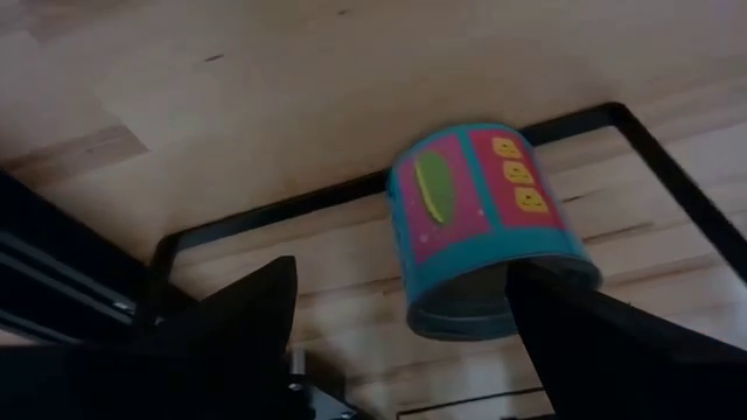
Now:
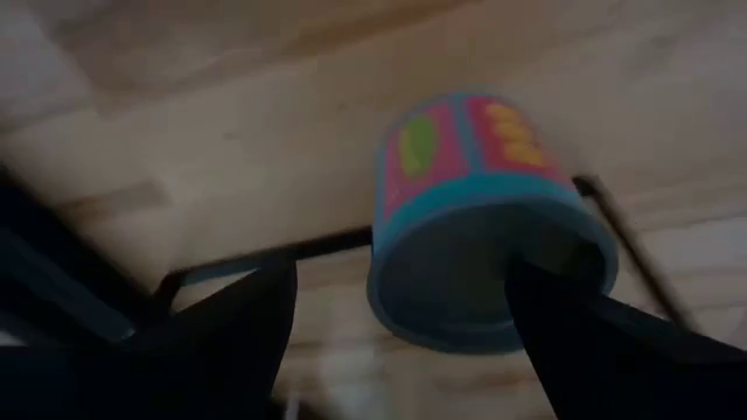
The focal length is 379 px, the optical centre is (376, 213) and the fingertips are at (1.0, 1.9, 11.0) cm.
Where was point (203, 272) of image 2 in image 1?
[200, 233]
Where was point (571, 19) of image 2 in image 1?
out of view
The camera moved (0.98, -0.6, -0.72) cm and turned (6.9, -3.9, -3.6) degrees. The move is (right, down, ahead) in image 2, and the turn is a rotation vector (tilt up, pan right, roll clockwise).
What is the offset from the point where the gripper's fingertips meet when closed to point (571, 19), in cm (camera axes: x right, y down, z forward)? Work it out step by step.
Same point in image 1: out of view, so can't triangulate
Depth by eye: about 10.4 cm
Right of the camera = (x - centre x) * depth / focal length = (571 - 376) * 10.4 / 379 = 5.4 cm
Down from the camera = (y - centre y) * depth / focal length = (19 - 213) * 10.4 / 379 = -5.3 cm
Offset = (right, down, depth) - fingertips = (5.4, -5.3, 10.4) - (1.0, 1.9, 11.0) = (4.4, -7.2, -0.6) cm
Is that point where the fingertips would close? no
